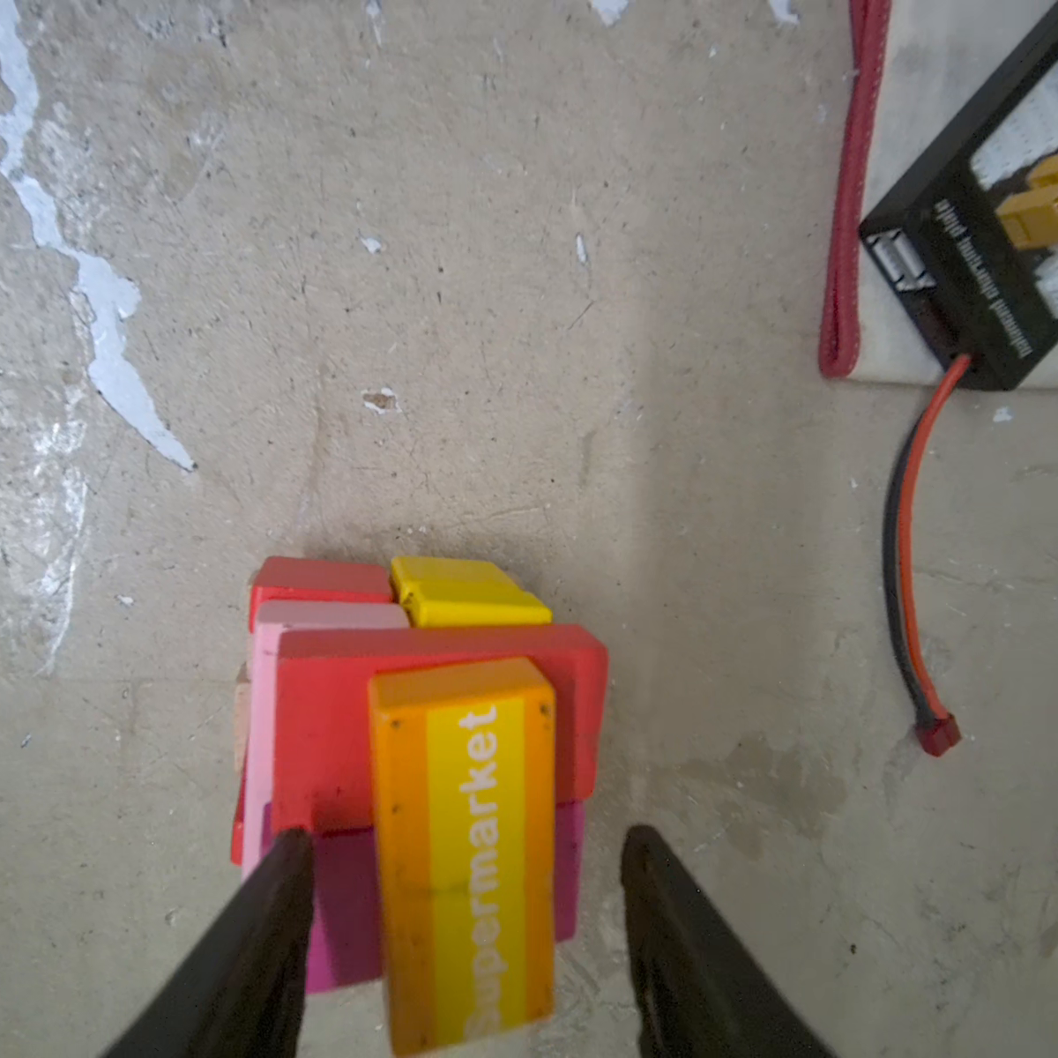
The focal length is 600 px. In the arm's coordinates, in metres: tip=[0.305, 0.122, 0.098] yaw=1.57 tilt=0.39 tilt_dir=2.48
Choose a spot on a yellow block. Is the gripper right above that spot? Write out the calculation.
Yellow block: at (468, 592)
Going straight down, the gripper lands at: (457, 866)
Error right in the image ≈ 0.012 m
Error up in the image ≈ 0.031 m
Image right, in the arm's axes = (cos(yaw), sin(yaw)) = (cos(1.57), sin(1.57)) = (0.001, 1.000)
Image up, in the arm's axes = (-sin(yaw), cos(yaw)) = (-1.000, 0.001)
Move = error right × image right + error up × image up = 0.012 × (0.001, 1.000) + 0.031 × (-1.000, 0.001) = (-0.031, 0.012) m
Goal = tip + move = (0.305, 0.122) + (-0.031, 0.012) = (0.274, 0.134) m
Length of the move = √((-0.031)² + 0.012²) = 0.033 m
Lined up (within 0.02 m)? 0.033 ≥ 0.02, so no
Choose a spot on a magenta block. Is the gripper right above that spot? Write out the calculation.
Magenta block: at (345, 905)
Going straight down, the gripper lands at: (457, 866)
Error right in the image ≈ -0.017 m
Error up in the image ≈ -0.014 m
Image right, in the arm's axes = (cos(yaw), sin(yaw)) = (cos(1.57), sin(1.57)) = (0.001, 1.000)
Image up, in the arm's axes = (-sin(yaw), cos(yaw)) = (-1.000, 0.001)
Move = error right × image right + error up × image up = -0.017 × (0.001, 1.000) + (-0.014) × (-1.000, 0.001) = (0.014, -0.017) m
Goal = tip + move = (0.305, 0.122) + (0.014, -0.017) = (0.319, 0.105) m
Length of the move = √(0.014² + (-0.017)²) = 0.022 m
Lined up (within 0.02 m)? 0.022 ≥ 0.02, so no
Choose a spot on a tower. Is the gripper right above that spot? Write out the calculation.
Tower: at (415, 733)
Going straight down, the gripper lands at: (457, 866)
Error right in the image ≈ -0.006 m
Error up in the image ≈ 0.022 m
Image right, in the arm's axes = (cos(yaw), sin(yaw)) = (cos(1.57), sin(1.57)) = (0.001, 1.000)
Image up, in the arm's axes = (-sin(yaw), cos(yaw)) = (-1.000, 0.001)
Move = error right × image right + error up × image up = -0.006 × (0.001, 1.000) + 0.022 × (-1.000, 0.001) = (-0.022, -0.006) m
Goal = tip + move = (0.305, 0.122) + (-0.022, -0.006) = (0.283, 0.116) m
Length of the move = √((-0.022)² + (-0.006)²) = 0.023 m
Lined up (within 0.02 m)? 0.023 ≥ 0.02, so no
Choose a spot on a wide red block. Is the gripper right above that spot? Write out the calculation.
Wide red block: at (336, 725)
Going straight down, the gripper lands at: (457, 866)
Error right in the image ≈ -0.017 m
Error up in the image ≈ 0.018 m
Image right, in the arm's axes = (cos(yaw), sin(yaw)) = (cos(1.57), sin(1.57)) = (0.001, 1.000)
Image up, in the arm's axes = (-sin(yaw), cos(yaw)) = (-1.000, 0.001)
Move = error right × image right + error up × image up = -0.017 × (0.001, 1.000) + 0.018 × (-1.000, 0.001) = (-0.018, -0.017) m
Goal = tip + move = (0.305, 0.122) + (-0.018, -0.017) = (0.287, 0.105) m
Length of the move = √((-0.018)² + (-0.017)²) = 0.025 m
Lined up (within 0.02 m)? 0.025 ≥ 0.02, so no
